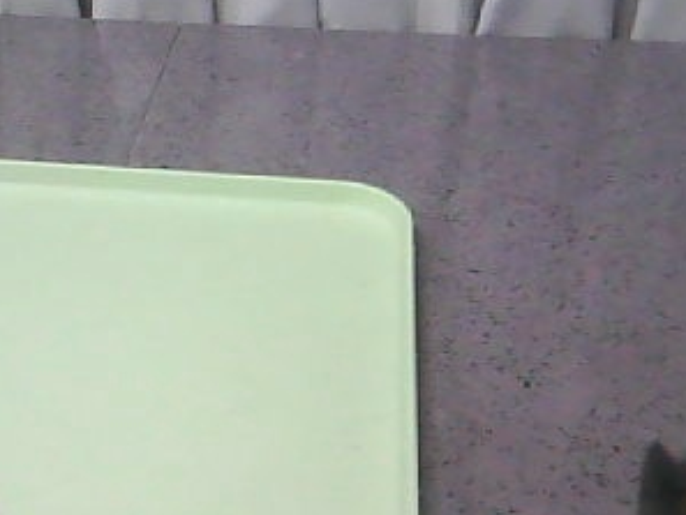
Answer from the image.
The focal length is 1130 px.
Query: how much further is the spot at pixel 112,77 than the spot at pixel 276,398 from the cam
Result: 239 mm
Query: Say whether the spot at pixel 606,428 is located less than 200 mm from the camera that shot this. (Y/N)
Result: N
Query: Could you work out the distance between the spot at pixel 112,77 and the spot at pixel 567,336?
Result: 328 mm
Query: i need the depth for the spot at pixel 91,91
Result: 644 mm
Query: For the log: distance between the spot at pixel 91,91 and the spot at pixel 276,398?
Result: 293 mm
